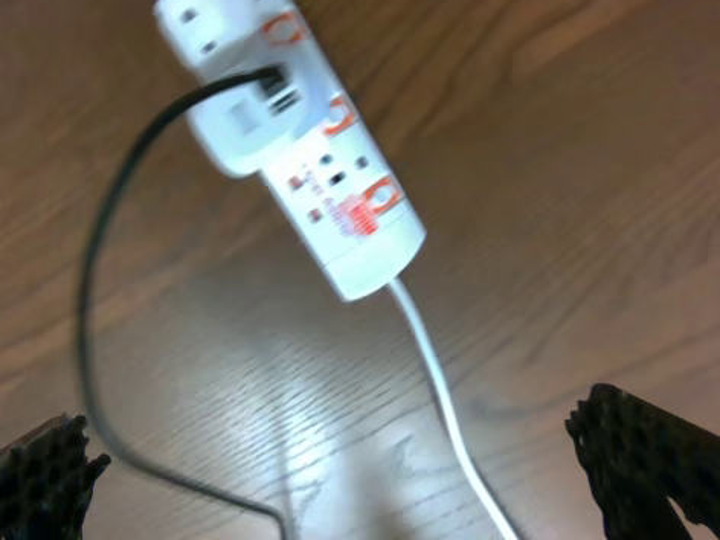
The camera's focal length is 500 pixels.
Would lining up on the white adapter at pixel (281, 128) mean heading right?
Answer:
no
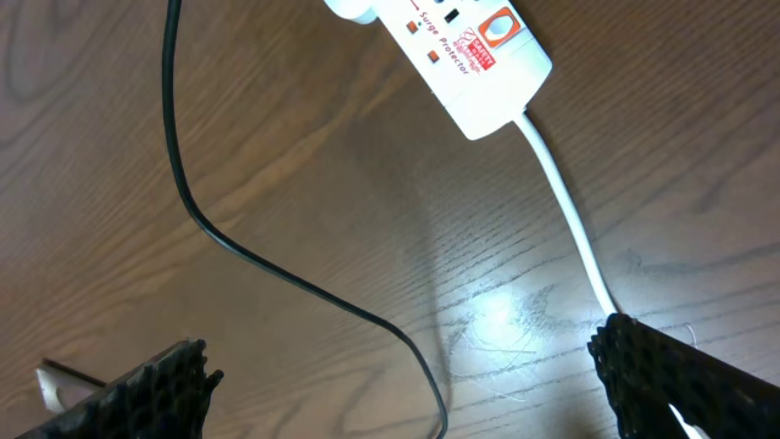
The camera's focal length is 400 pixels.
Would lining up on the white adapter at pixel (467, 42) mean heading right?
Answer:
yes
